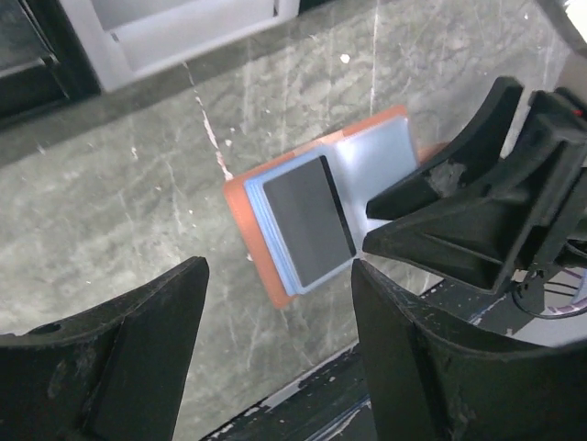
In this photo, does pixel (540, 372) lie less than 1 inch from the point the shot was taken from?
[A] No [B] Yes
A

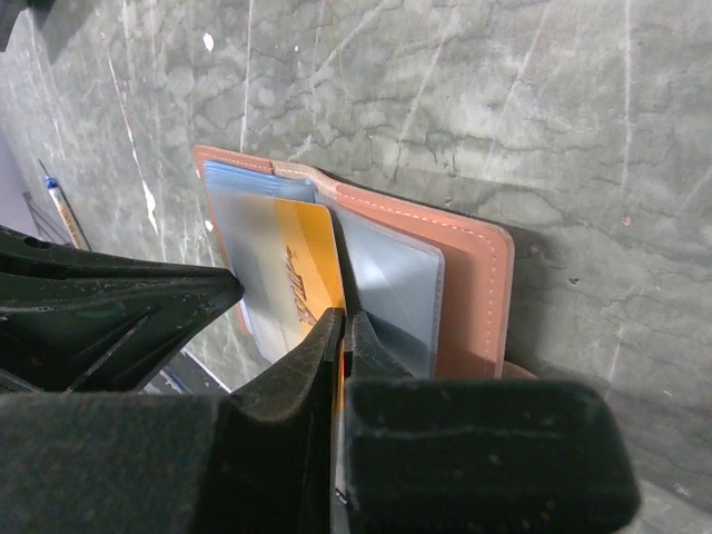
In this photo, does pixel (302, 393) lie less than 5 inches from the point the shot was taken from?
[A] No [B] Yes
B

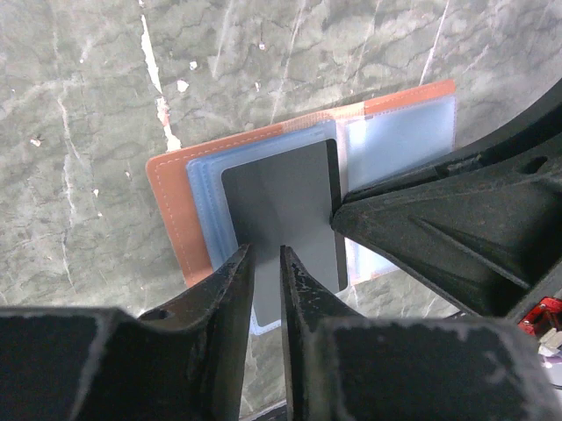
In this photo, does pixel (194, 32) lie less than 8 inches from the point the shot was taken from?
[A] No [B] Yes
B

